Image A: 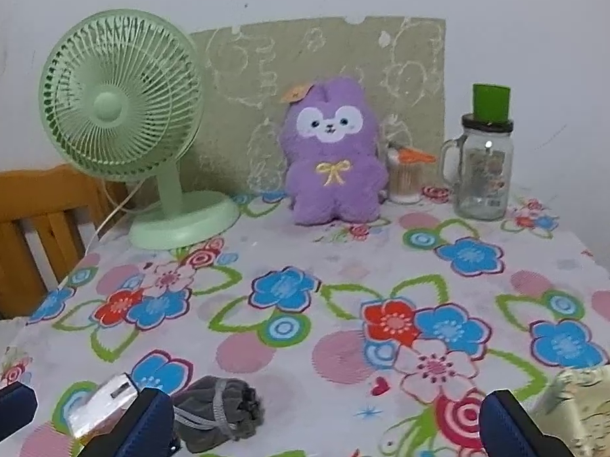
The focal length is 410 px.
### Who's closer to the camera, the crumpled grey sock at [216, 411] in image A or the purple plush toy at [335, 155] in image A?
the crumpled grey sock

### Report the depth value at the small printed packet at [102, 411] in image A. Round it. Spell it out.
twenty centimetres

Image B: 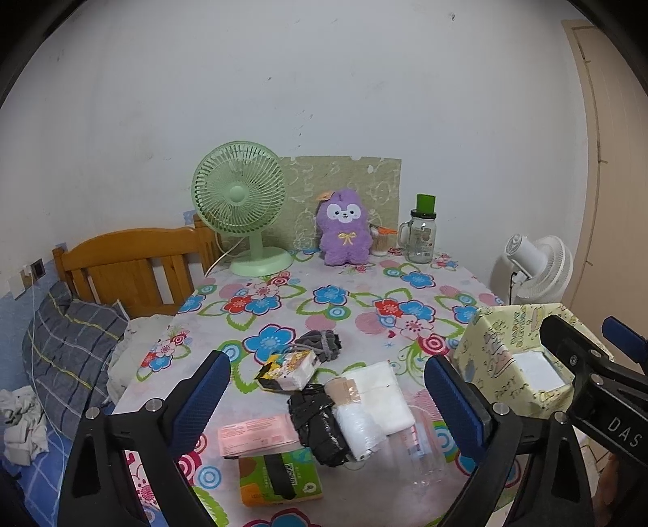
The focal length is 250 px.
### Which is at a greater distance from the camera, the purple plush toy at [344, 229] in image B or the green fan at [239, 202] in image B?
the purple plush toy

